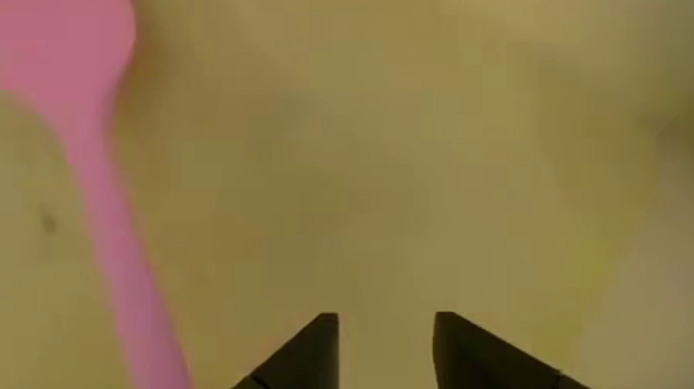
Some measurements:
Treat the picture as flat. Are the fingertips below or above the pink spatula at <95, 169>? below
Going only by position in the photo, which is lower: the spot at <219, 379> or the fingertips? the spot at <219, 379>
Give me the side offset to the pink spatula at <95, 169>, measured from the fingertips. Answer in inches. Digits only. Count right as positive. -3.1
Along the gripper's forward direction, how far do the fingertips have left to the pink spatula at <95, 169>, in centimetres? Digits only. 4.6
